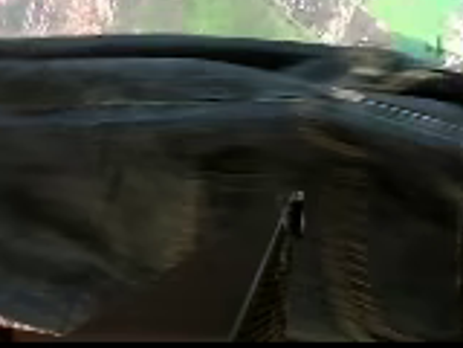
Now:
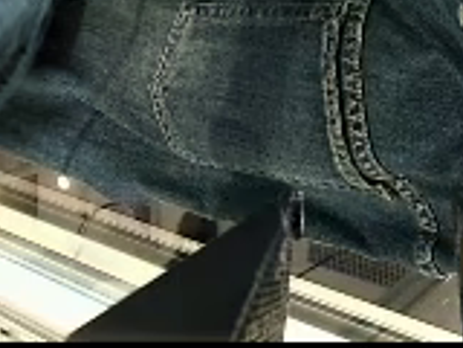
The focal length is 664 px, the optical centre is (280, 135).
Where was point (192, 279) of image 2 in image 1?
on the gripper
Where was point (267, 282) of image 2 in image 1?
on the gripper
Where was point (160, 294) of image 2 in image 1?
on the gripper
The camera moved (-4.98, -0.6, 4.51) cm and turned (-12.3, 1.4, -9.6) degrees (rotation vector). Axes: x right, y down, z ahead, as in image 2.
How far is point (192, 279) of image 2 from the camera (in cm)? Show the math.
Match in image 1: it moves with the camera, so can't triangulate
Depth by eye ≈ 11.7 cm
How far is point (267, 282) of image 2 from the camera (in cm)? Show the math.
Match in image 1: it moves with the camera, so can't triangulate
Depth by eye ≈ 13.4 cm
